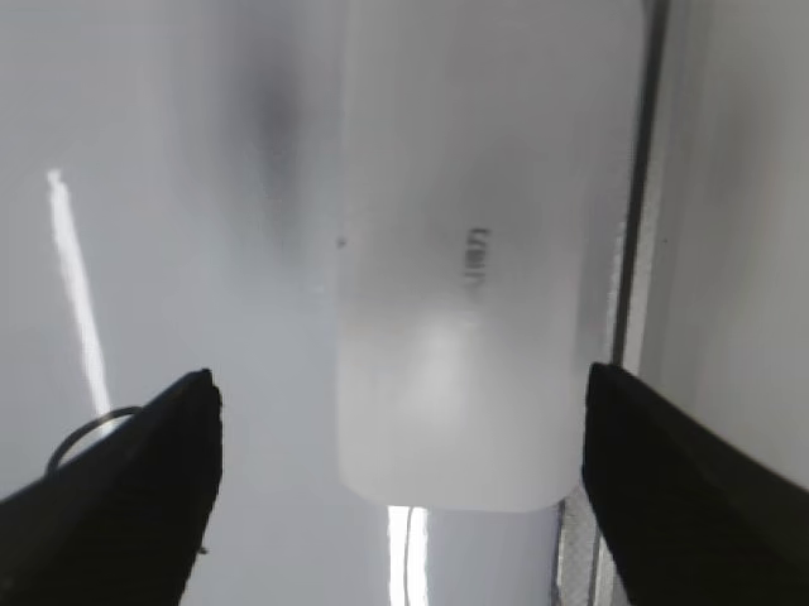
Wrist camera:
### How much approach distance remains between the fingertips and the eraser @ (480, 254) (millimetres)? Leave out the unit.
38

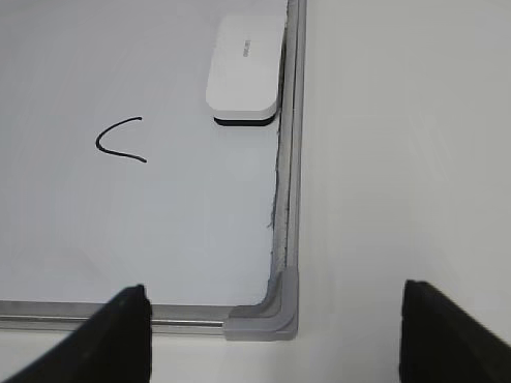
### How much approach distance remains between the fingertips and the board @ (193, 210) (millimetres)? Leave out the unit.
268

